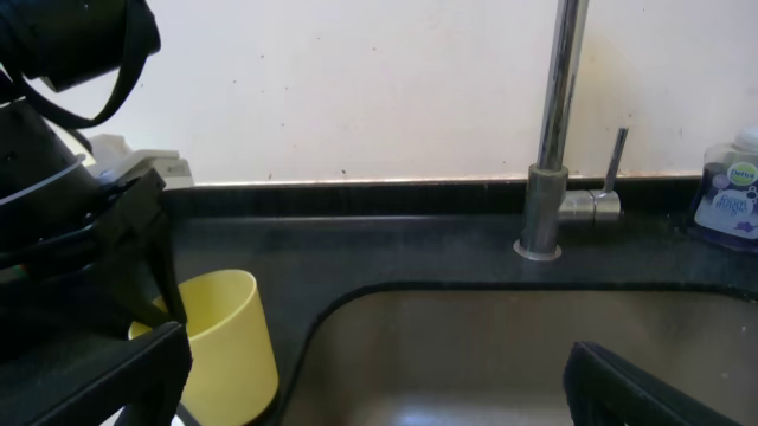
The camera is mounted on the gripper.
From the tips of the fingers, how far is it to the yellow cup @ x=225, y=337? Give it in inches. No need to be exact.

The gap is 6 in.

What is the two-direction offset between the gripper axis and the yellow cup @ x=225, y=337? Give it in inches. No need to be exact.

Go 3 in to the left and 3 in down.

